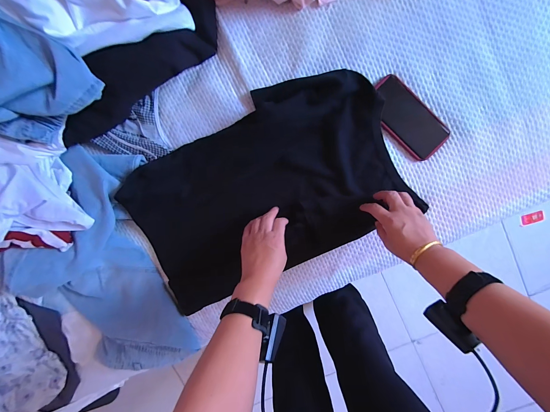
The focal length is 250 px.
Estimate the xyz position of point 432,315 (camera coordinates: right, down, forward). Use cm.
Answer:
(23.6, 16.4, 37.2)

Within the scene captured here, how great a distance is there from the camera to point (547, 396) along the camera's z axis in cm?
23.6

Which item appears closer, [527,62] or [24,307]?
[527,62]

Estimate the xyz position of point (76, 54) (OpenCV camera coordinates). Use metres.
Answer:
(-0.311, -0.239, 0.409)

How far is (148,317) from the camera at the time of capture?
0.60m

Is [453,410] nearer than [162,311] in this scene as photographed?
No

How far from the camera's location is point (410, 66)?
0.48m

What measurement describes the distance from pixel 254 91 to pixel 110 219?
0.39 m

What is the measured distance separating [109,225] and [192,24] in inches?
16.43

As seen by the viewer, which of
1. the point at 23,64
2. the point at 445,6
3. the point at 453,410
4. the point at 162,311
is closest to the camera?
the point at 23,64

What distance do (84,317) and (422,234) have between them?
2.457 ft

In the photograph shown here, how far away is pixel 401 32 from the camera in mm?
471

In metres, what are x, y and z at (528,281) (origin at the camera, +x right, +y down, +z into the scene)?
(1.072, 0.319, 1.042)

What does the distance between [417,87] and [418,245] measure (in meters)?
0.31

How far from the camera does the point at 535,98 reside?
0.47 meters

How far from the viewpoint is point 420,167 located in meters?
0.50

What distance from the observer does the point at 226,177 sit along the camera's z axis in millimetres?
549

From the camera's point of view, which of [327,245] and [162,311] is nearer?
[327,245]

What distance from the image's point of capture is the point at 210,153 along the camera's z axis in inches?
20.89

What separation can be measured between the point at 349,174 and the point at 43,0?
567 mm

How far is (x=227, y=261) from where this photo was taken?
1.922 ft

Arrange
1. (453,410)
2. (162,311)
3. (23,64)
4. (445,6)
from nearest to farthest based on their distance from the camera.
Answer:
(23,64) < (445,6) < (162,311) < (453,410)

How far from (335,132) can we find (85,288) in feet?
2.10
